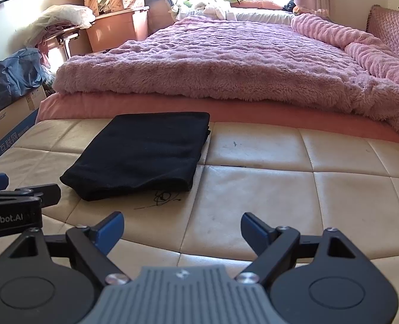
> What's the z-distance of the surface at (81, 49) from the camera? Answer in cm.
~174.4 centimeters
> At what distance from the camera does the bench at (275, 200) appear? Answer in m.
~0.333 meters
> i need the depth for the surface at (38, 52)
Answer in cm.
~113.0 centimeters
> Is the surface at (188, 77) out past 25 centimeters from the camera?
yes
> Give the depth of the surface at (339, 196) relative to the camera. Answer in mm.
~325 millimeters
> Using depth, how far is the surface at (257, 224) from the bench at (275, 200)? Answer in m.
~0.234 meters
